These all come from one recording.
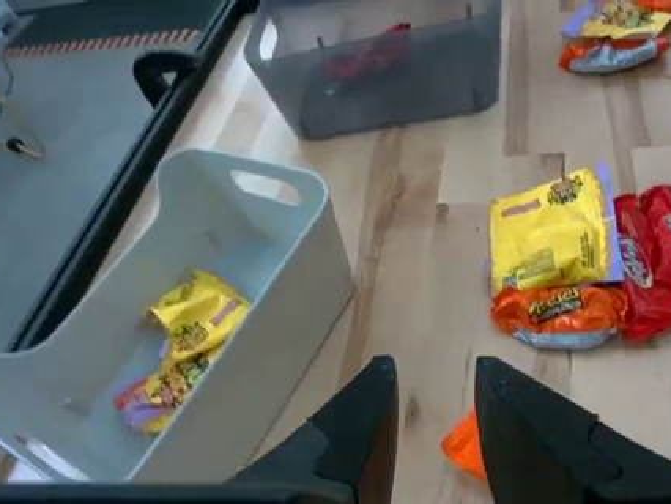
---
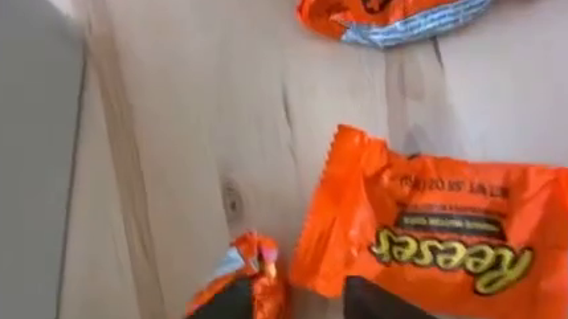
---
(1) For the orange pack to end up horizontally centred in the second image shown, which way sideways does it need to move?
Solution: left
